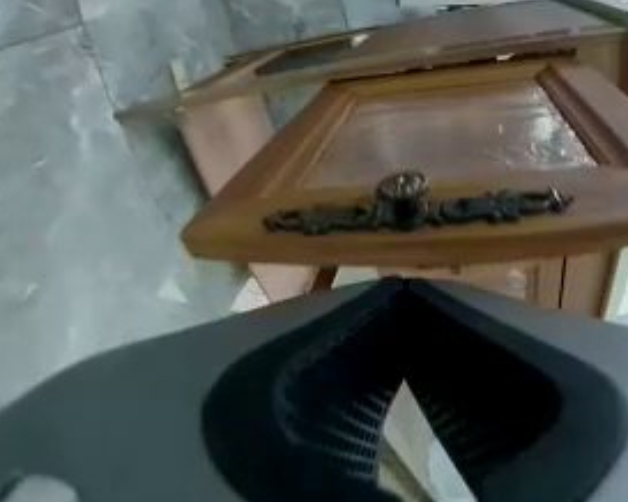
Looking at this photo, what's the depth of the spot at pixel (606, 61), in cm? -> 25.2 cm.
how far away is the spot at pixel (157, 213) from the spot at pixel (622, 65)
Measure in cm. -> 73.2 cm.
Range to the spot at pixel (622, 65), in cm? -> 24.6 cm.
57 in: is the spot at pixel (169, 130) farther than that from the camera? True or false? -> False.
